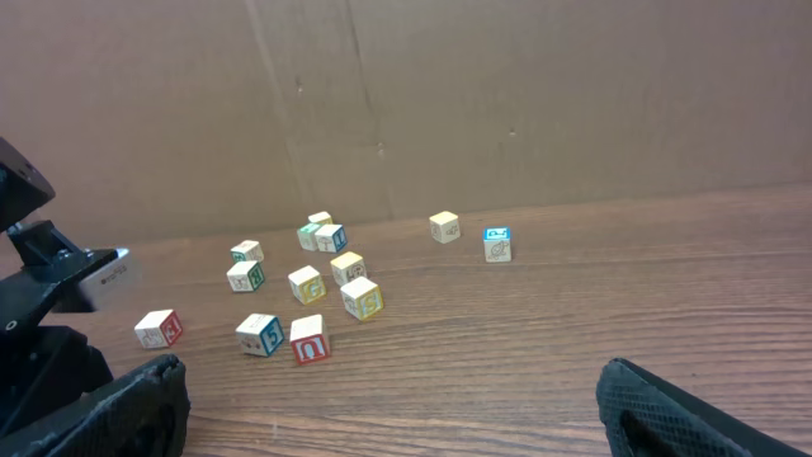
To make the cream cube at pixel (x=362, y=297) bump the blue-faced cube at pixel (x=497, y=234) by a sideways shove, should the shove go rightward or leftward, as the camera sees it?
Rightward.
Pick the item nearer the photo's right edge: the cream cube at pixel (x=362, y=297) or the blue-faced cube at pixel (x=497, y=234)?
The blue-faced cube.
